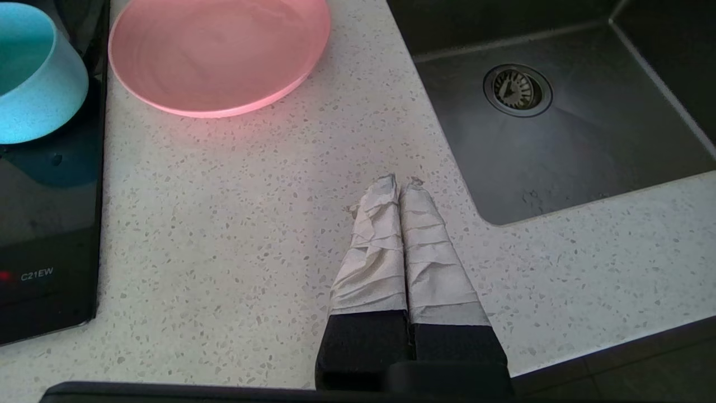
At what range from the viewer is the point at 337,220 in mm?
283

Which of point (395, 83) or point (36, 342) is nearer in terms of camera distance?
point (36, 342)

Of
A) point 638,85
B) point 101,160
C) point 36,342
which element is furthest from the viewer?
point 638,85

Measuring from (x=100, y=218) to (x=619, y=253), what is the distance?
0.402m

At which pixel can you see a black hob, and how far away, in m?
(50,224), 0.279 m

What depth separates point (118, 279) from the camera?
26.2 cm

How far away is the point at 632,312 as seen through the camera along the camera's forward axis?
9.99 inches

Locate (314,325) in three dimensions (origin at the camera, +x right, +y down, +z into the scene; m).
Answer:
(-0.030, 0.081, 0.248)

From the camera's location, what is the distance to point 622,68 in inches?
24.93

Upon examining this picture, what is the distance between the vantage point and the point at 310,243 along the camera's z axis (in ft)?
0.900

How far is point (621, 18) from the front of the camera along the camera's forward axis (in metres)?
0.659

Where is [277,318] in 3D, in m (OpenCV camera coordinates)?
(-0.056, 0.077, 0.250)

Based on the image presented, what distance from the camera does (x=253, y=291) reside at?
0.258 metres

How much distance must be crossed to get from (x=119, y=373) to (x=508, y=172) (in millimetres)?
523

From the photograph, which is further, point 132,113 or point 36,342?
point 132,113

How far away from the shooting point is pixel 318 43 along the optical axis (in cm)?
33.8

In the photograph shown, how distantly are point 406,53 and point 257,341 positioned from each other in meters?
0.294

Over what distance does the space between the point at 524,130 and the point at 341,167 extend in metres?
0.408
